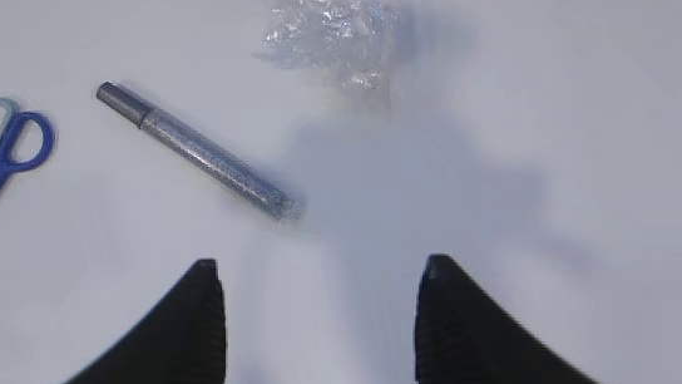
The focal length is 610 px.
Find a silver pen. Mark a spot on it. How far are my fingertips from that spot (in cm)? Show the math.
Where the fingertips would meet: at (316, 275), depth: about 12.1 cm
Silver pen: at (149, 118), depth: about 34.0 cm
Forward = object depth - fingertip depth = 34.0 - 12.1 = 21.9 cm
Right of the fingertips: about -9.4 cm
Down from the fingertips: about -4.1 cm
Total distance = sqrt(forward^2 + right^2 + down^2) = sqrt(21.9^2 + (-9.4)^2 + (-4.1)^2) = 24.2 cm
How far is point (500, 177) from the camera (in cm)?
32.8
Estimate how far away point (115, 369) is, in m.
0.079
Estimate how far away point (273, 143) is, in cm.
34.3
